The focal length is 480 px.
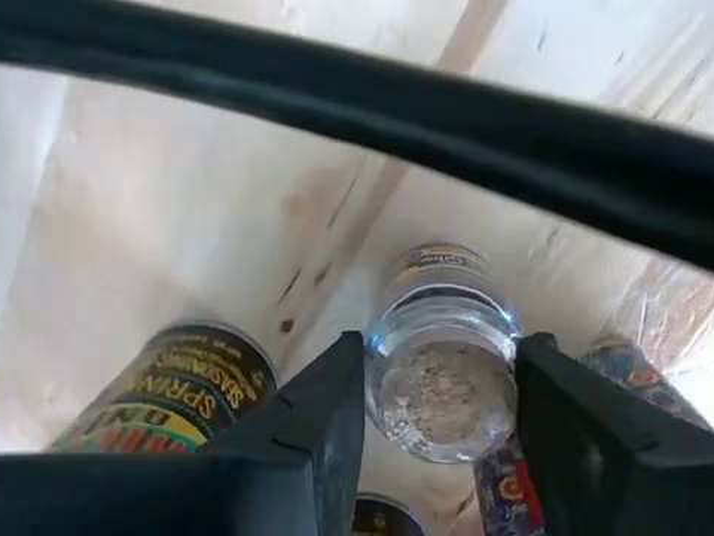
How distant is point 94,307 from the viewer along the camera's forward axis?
0.547 feet

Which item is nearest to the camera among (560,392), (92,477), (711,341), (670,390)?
(92,477)

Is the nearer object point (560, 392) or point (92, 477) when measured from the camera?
point (92, 477)

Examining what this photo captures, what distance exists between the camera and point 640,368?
0.449 ft

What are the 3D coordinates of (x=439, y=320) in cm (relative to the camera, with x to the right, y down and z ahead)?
(1.7, 1.1, 9.6)

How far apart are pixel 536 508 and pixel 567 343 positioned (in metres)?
0.06

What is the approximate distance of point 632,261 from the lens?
0.14 m

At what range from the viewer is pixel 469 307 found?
0.10 meters

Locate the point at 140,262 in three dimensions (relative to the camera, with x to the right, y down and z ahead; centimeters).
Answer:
(-6.9, -0.2, 16.0)

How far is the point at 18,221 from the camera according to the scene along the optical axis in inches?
6.27

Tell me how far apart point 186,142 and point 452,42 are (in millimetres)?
82

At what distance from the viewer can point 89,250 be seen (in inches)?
6.31

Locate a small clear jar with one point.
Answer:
[441,377]

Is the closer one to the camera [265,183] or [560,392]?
[560,392]

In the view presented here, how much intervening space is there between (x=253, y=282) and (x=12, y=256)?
0.08 metres

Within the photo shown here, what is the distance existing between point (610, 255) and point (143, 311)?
15.3 cm

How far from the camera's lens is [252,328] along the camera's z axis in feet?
0.54

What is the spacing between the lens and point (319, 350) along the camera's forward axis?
6.45 inches
